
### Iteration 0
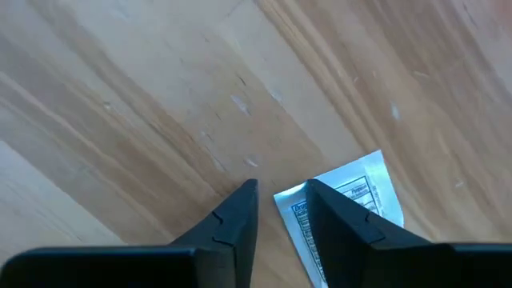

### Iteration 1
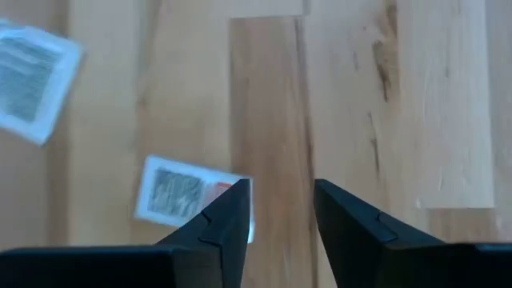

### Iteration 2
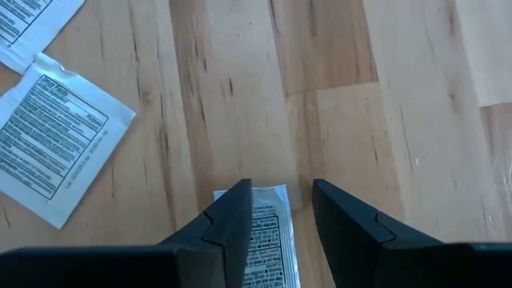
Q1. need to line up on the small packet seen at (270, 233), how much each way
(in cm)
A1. 0.6 to the left / 1.8 down

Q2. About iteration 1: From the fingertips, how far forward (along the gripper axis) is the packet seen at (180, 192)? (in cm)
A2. 3.2

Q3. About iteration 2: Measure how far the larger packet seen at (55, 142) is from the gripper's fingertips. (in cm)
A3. 10.1

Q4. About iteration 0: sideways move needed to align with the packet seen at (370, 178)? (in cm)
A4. 3.7 to the right

